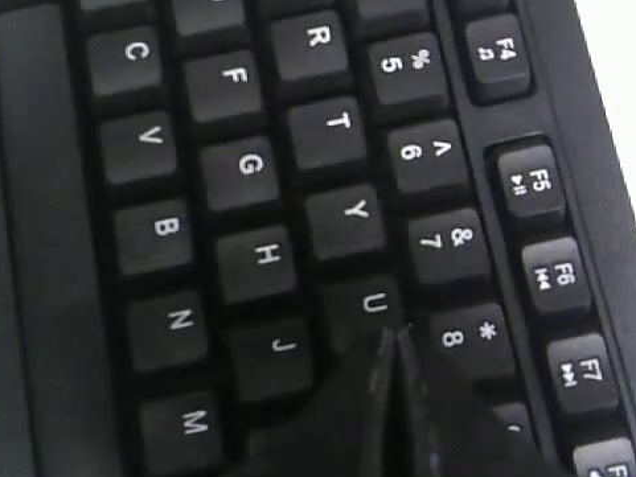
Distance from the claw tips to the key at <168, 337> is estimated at 46mm.
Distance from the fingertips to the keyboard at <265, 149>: 57mm.
